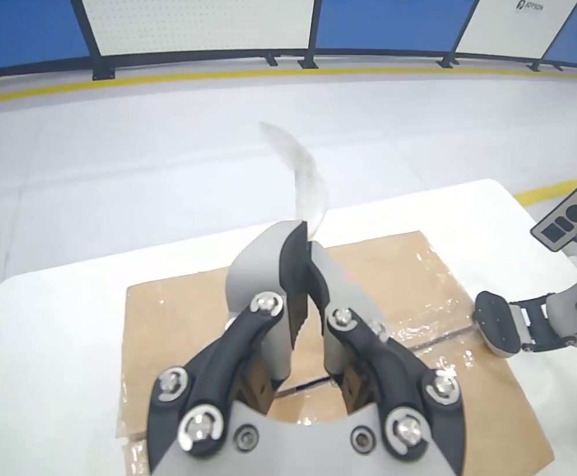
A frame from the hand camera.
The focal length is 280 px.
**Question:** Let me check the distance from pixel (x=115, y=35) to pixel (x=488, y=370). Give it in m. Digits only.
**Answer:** 2.477

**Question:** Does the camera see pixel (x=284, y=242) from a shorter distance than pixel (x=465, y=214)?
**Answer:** yes

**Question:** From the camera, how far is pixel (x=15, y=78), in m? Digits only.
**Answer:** 1.810

